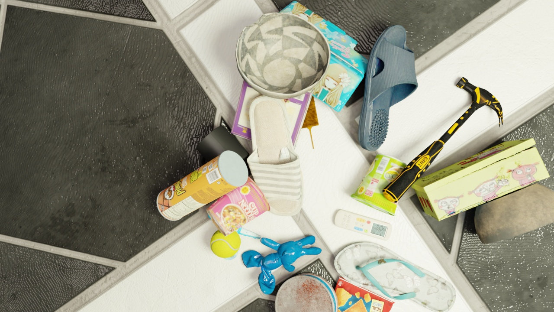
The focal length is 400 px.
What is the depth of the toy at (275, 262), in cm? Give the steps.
Edge pixels: (258, 283), (315, 238)
True size: about 15.8 cm
Apparent size = sqrt((315 - 258)^2 + (283 - 238)^2) = 73 px
Depth = focal length * true size / apparent size = 400 * 15.8 / 73 = 86.6 cm
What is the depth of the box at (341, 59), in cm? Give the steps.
Edge pixels: (280, 11), (365, 70)
True size: about 21.8 cm
Apparent size = sqrt((365 - 280)^2 + (70 - 11)^2) = 103 px
Depth = focal length * true size / apparent size = 400 * 21.8 / 103 = 84.7 cm
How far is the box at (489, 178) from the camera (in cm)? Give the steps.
Edge pixels: (420, 202), (539, 154)
True size: about 25.7 cm
Apparent size = sqrt((539 - 420)^2 + (202 - 154)^2) = 128 px
Depth = focal length * true size / apparent size = 400 * 25.7 / 128 = 80.3 cm
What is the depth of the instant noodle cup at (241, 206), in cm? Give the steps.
Edge pixels: (214, 224), (261, 191)
True size: about 12.1 cm
Apparent size = sqrt((261 - 214)^2 + (224 - 191)^2) = 57 px
Depth = focal length * true size / apparent size = 400 * 12.1 / 57 = 84.9 cm
